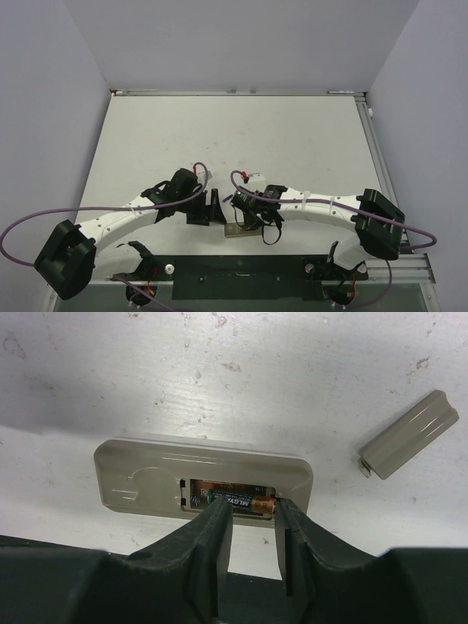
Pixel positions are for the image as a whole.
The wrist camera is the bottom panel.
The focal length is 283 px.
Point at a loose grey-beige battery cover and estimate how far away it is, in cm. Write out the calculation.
Location: (408, 433)
Edge pixels: (363, 472), (449, 402)
Size in the image = √((449 − 363)² + (472 − 402)²) = 111 px
Physical size ≈ 6.0 cm
Distance from the camera = focal length × physical size / size in the image = 283 × 6.0 / 111 = 15.3 cm
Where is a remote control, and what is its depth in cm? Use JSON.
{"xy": [140, 478], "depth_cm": 16.5}
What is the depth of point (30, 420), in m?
0.175
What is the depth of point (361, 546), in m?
0.209
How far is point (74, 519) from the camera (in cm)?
20.9
